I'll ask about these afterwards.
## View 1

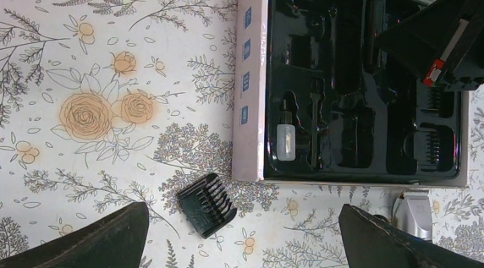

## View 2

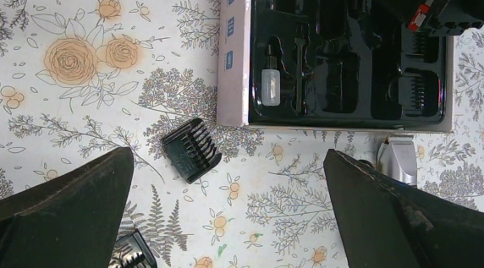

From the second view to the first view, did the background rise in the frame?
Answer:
No
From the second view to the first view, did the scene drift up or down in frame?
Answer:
Down
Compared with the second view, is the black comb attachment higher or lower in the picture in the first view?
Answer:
Lower
